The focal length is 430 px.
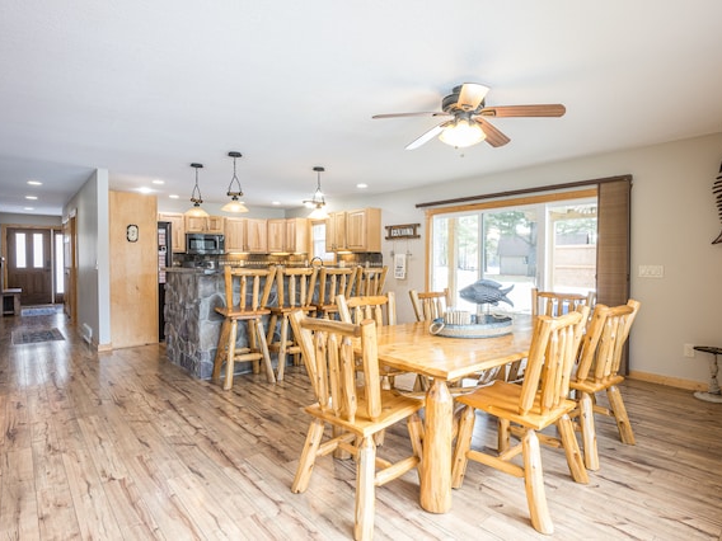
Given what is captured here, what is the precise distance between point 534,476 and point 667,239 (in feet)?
10.6

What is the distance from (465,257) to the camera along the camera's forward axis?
19.6ft

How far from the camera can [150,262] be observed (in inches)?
240

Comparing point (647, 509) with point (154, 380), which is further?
point (154, 380)

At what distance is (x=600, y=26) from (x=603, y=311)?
141cm

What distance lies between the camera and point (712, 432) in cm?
287

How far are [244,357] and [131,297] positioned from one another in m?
2.69

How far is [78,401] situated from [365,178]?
4.04 meters

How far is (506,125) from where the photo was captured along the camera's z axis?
138 inches

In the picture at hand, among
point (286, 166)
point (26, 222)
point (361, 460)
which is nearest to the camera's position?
point (361, 460)

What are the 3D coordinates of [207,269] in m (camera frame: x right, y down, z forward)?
(-1.54, -0.01, 4.38)

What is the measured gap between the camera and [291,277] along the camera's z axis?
4.43 m

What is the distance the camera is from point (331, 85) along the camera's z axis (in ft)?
9.02

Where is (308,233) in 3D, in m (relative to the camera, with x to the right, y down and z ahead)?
(-1.07, -0.76, 8.77)

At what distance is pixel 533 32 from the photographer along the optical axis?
6.82 ft

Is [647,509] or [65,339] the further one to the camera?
[65,339]

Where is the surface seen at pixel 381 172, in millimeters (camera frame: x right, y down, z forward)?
(268, -1245, 5424)

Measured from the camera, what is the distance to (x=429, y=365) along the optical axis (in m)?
1.90

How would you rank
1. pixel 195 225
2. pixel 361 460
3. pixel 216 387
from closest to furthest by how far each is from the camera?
1. pixel 361 460
2. pixel 216 387
3. pixel 195 225

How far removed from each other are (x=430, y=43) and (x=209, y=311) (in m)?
3.29

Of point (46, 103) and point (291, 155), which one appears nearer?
point (46, 103)

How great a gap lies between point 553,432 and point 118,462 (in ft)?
8.95

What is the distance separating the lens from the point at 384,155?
4565mm
